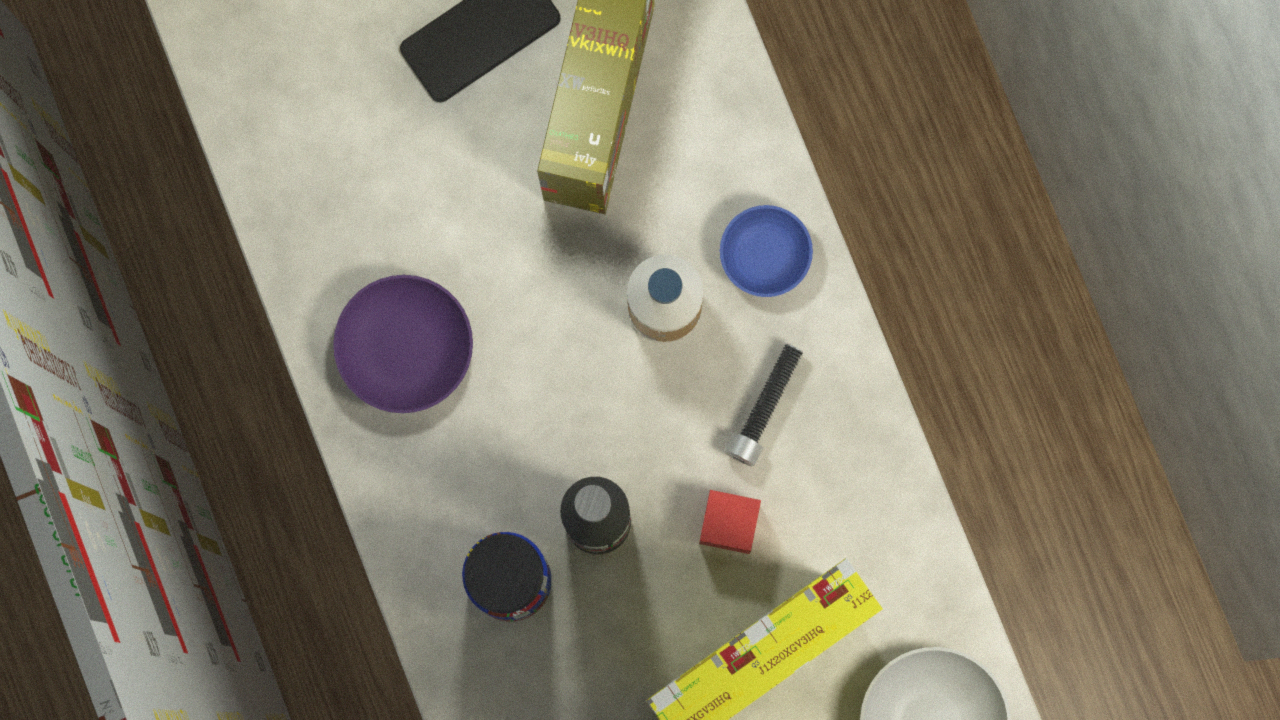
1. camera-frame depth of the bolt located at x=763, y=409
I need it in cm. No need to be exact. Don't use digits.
Two hundred seventy-four centimetres.
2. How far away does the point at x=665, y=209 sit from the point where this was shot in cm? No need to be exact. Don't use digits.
Two hundred seventy-nine centimetres.
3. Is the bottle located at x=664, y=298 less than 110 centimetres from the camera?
No.
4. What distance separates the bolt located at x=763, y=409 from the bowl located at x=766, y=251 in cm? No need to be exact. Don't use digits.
Fifteen centimetres.
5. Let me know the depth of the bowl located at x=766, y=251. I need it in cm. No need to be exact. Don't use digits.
Two hundred seventy-eight centimetres.
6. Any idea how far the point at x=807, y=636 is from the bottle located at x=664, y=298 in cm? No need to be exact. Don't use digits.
Thirty-five centimetres.
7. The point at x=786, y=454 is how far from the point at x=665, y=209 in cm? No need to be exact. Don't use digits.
Twenty-five centimetres.
